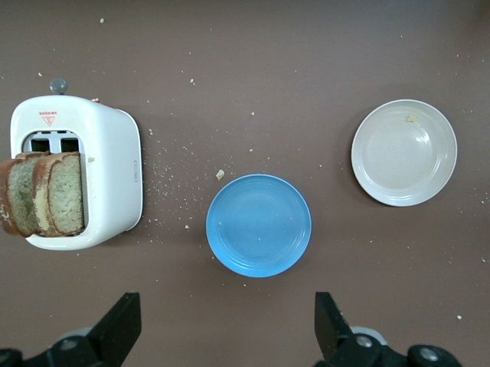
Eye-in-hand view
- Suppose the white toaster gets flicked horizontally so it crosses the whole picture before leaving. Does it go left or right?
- Right.
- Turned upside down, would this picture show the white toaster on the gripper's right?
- Yes.
